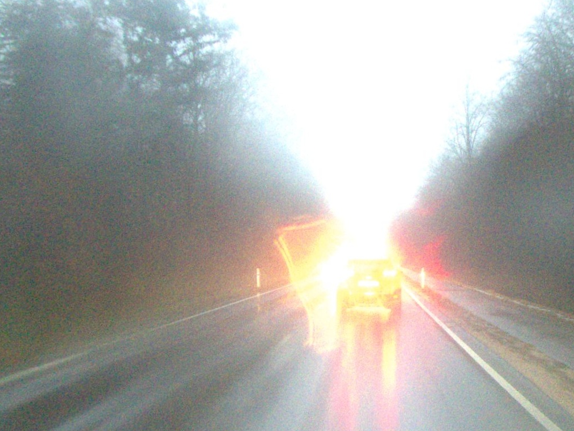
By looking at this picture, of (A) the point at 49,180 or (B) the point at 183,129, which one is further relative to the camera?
(B) the point at 183,129

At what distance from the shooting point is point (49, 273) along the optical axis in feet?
125

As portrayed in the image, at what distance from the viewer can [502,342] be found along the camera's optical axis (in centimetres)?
1776

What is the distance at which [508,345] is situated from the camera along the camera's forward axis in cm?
1623

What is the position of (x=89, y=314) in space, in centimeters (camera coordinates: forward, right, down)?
(3274, -684, 331)

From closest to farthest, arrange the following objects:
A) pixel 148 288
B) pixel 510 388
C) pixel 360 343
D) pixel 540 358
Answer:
1. pixel 510 388
2. pixel 540 358
3. pixel 360 343
4. pixel 148 288

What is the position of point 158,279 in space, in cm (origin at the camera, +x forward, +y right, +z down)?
(4581, -624, 302)

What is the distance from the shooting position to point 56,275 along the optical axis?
37.5 meters

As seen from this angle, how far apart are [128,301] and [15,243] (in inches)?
197

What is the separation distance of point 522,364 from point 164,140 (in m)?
55.3

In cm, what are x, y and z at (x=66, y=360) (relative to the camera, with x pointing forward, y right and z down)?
(1493, -348, 220)

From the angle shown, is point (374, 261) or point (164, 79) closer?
point (374, 261)

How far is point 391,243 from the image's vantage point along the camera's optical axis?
23359 mm

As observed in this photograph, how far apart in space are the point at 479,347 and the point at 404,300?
7850 millimetres

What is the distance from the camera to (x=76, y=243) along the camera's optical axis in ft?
116

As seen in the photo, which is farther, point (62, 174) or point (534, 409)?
point (62, 174)

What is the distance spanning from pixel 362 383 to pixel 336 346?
1.11m

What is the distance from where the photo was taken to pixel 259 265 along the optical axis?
163 feet

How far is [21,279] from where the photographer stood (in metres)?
35.9

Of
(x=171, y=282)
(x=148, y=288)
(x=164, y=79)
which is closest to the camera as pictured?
(x=148, y=288)

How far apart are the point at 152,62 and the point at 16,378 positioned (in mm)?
56666

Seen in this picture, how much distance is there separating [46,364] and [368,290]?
416 inches

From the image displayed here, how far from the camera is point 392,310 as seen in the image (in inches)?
915
